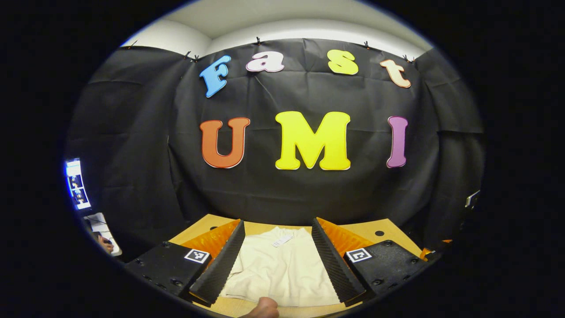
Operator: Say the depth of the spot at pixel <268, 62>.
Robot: That's 0.625 meters.
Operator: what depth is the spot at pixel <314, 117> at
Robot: It's about 0.596 meters away.
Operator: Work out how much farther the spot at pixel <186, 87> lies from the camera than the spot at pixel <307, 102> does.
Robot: Approximately 0.094 meters.
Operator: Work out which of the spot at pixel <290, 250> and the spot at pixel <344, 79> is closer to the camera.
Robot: Going with the spot at pixel <290, 250>.
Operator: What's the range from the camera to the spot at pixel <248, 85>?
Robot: Looks like 0.661 meters.
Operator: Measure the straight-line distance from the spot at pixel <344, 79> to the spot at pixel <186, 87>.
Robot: I get 1.017 meters.
